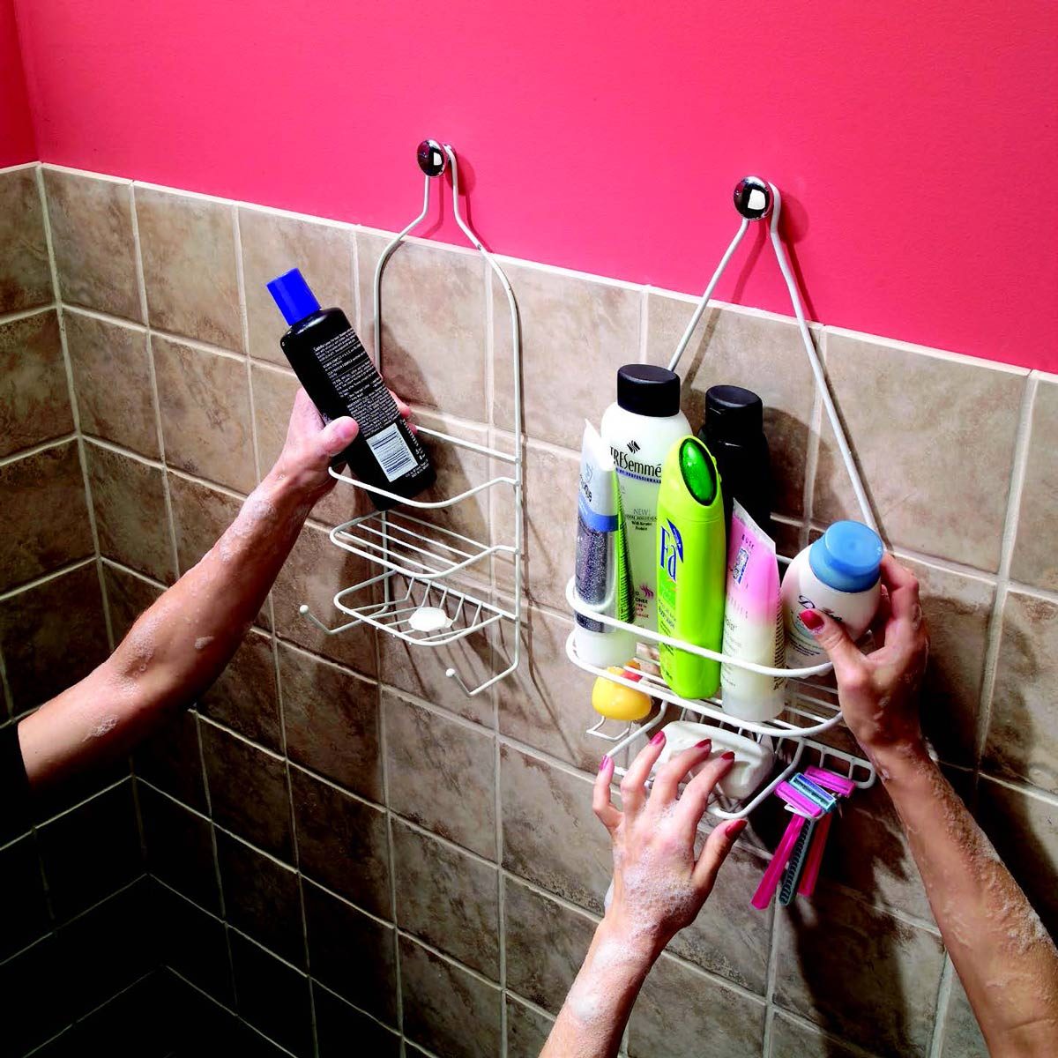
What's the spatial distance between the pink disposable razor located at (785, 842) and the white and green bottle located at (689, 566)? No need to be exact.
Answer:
1 foot
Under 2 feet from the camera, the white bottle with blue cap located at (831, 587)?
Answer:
Nope
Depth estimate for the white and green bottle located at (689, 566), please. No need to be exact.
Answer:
5 feet
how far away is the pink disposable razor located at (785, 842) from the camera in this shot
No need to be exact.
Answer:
5 feet
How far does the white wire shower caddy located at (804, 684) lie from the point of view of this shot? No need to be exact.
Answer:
5 feet
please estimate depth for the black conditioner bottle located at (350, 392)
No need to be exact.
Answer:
5 feet
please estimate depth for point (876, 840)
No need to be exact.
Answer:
5 feet
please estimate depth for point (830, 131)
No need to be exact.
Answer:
4 feet
